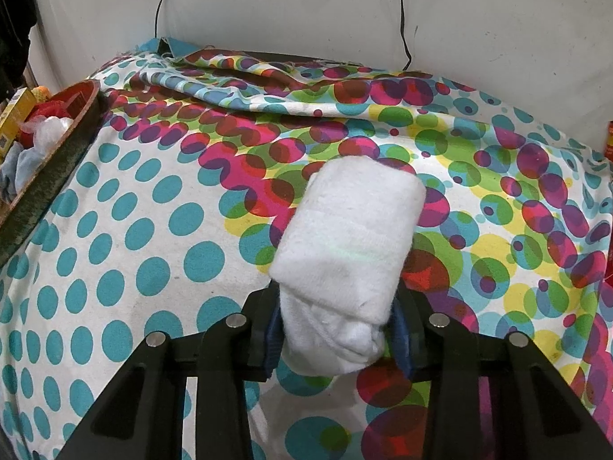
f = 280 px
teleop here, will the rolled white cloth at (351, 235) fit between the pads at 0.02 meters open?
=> No.
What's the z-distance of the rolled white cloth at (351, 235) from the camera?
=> Its depth is about 8.4 centimeters.
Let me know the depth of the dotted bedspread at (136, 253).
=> Close to 13.4 centimeters.
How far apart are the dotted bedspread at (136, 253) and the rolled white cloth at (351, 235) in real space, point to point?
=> About 13.8 centimeters.
